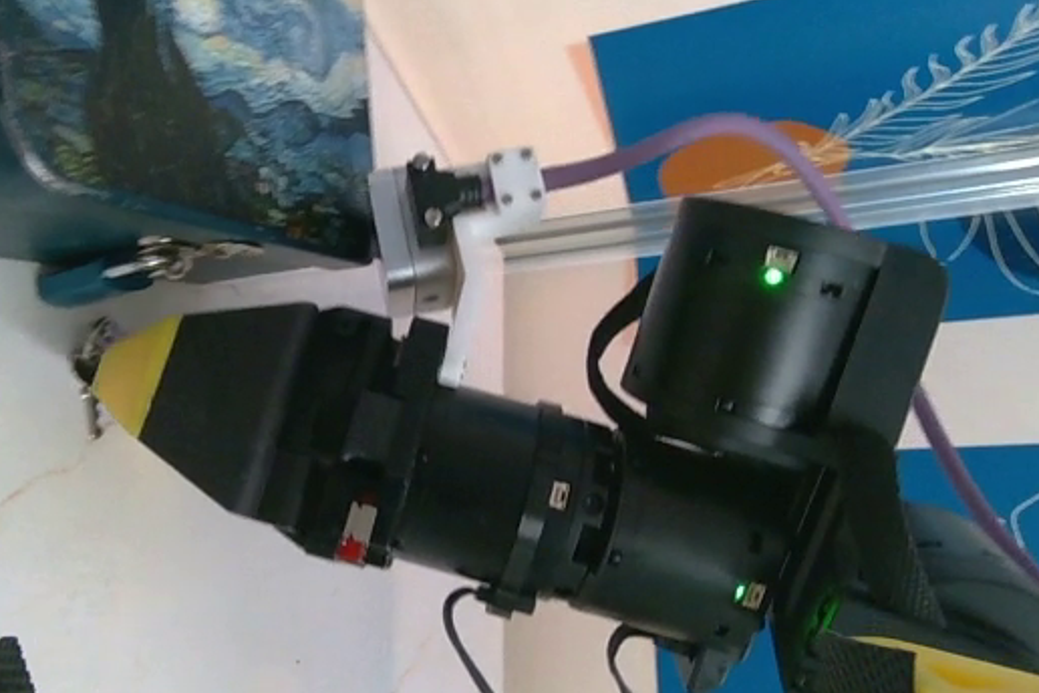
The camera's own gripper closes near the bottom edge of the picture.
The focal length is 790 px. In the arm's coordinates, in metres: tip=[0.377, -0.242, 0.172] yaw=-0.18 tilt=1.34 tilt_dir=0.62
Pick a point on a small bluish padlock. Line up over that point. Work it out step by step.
Small bluish padlock: pixel (95, 279)
Where the gripper would land: left of the image
Offset right in the image ≈ 0.072 m
Offset up in the image ≈ 0.105 m
Image right, in the arm's axes = (cos(yaw), sin(yaw)) = (cos(-0.18), sin(-0.18)) = (0.984, -0.179)
Image up, in the arm's axes = (-sin(yaw), cos(yaw)) = (0.179, 0.984)
Move = offset right * image right + offset up * image up = 0.072 * (0.984, -0.179) + 0.105 * (0.179, 0.984) = (0.090, 0.090) m
Goal = tip + move = (0.377, -0.242) + (0.090, 0.090) = (0.467, -0.152) m
Length of the move = sqrt(0.090^2 + 0.090^2) = 0.127 m
Lined up before moving (within 0.02 m)? 0.127 >= 0.02, so no
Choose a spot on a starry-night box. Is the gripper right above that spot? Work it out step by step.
Starry-night box: pixel (162, 65)
Where the gripper would land: left of the image
Offset right in the image ≈ 0.030 m
Offset up in the image ≈ 0.132 m
Image right, in the arm's axes = (cos(yaw), sin(yaw)) = (cos(-0.18), sin(-0.18)) = (0.984, -0.179)
Image up, in the arm's axes = (-sin(yaw), cos(yaw)) = (0.179, 0.984)
Move = offset right * image right + offset up * image up = 0.030 * (0.984, -0.179) + 0.132 * (0.179, 0.984) = (0.053, 0.125) m
Goal = tip + move = (0.377, -0.242) + (0.053, 0.125) = (0.430, -0.117) m
Length of the move = sqrt(0.053^2 + 0.125^2) = 0.136 m
Lined up (within 0.02 m)? 0.136 >= 0.02, so no
